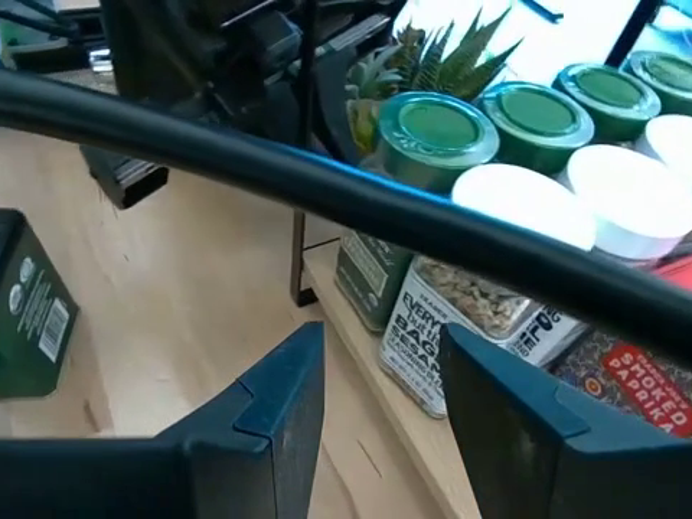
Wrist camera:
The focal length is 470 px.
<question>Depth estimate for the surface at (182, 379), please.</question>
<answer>252 millimeters.</answer>
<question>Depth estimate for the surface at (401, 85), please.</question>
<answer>304 millimeters.</answer>
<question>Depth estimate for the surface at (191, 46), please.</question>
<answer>199 millimeters.</answer>
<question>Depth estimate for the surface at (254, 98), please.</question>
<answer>201 millimeters.</answer>
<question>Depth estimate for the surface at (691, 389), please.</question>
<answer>161 millimeters.</answer>
